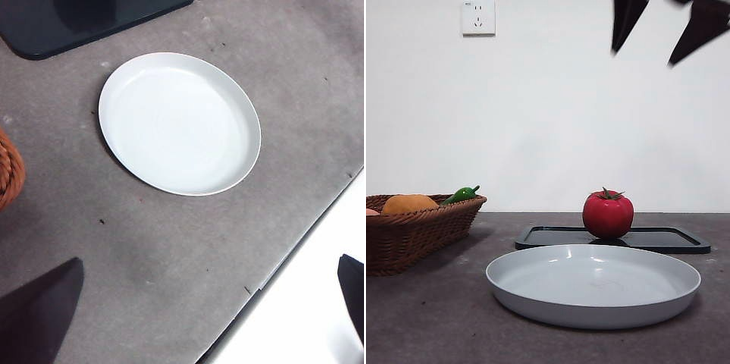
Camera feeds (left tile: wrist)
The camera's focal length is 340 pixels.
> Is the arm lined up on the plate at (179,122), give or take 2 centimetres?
Nope.
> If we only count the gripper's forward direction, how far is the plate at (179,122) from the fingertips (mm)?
294 millimetres.
